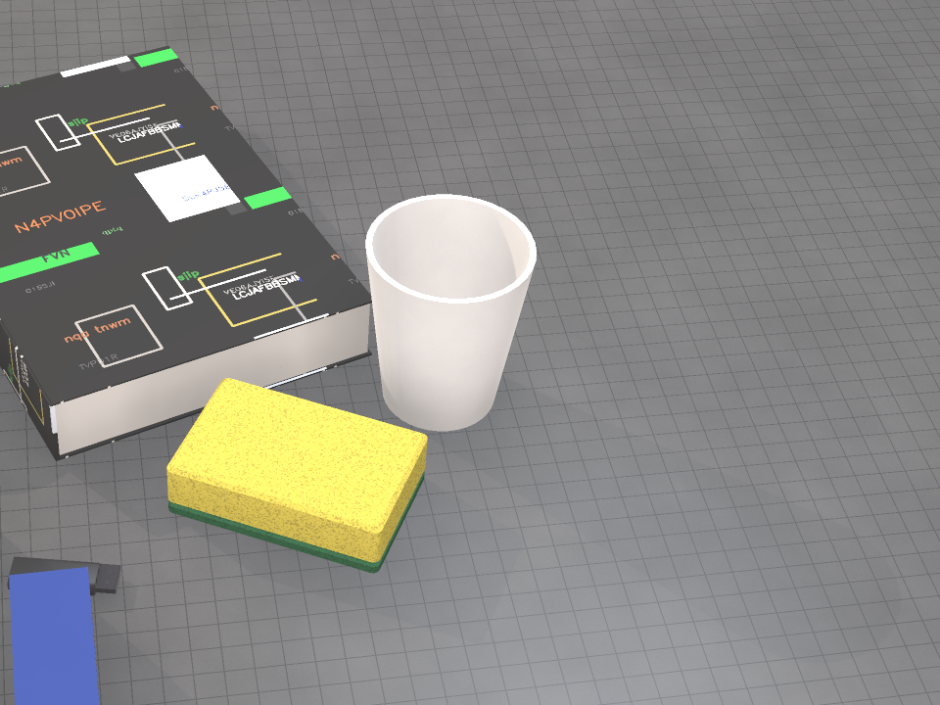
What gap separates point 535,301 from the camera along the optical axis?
99.5 centimetres

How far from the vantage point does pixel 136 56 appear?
106.9 cm

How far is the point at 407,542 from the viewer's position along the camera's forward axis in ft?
2.84

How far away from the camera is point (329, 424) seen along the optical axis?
34.48 inches

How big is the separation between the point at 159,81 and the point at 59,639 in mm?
381

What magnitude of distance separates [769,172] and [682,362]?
0.18 meters

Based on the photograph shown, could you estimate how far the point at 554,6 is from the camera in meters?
1.21

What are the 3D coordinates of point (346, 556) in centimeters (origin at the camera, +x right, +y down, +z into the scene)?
(-5.5, 9.0, 84.9)

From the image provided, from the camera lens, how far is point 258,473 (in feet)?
2.79

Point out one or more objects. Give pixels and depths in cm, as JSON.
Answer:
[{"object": "cup", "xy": [444, 336], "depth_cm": 86.7}]

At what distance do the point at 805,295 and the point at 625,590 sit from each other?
0.777ft

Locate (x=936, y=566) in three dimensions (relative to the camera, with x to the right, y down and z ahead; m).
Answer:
(0.213, 0.097, 0.879)

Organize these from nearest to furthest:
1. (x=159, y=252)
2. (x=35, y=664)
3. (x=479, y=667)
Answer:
(x=35, y=664) < (x=479, y=667) < (x=159, y=252)

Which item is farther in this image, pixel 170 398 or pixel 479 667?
pixel 170 398

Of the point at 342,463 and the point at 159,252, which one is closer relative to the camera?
the point at 342,463

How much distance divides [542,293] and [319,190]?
14.2cm

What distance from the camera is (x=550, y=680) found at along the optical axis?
81.4cm

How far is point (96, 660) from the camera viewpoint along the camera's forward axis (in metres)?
0.80
